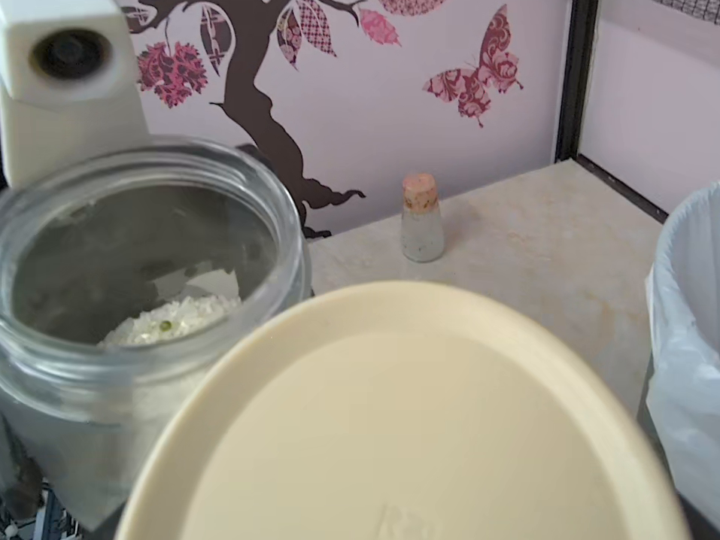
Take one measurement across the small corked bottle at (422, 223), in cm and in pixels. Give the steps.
Actual size ≈ 12.2 cm
Endpoints: (422, 173), (422, 262)
Size in pixels = 262 − 173 = 89 px
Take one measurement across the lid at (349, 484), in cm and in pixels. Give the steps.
Actual size ≈ 7.6 cm
Endpoints: (137, 484), (667, 484)
Size in pixels = 667 − 137 = 530 px
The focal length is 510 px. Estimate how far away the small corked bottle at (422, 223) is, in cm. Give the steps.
Distance from the camera = focal length × actual size / size in pixels = 510 × 12.2 / 89 = 69.9 cm
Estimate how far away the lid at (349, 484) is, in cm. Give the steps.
Distance from the camera = focal length × actual size / size in pixels = 510 × 7.6 / 530 = 7.3 cm
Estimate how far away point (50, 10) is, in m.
0.14
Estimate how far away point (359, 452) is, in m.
0.08
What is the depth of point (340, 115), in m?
0.77
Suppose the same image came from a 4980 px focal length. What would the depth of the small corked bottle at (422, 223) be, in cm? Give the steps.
Distance from the camera = focal length × actual size / size in pixels = 4980 × 12.2 / 89 = 682.7 cm
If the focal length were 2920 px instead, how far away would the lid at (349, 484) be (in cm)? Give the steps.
Distance from the camera = focal length × actual size / size in pixels = 2920 × 7.6 / 530 = 41.9 cm
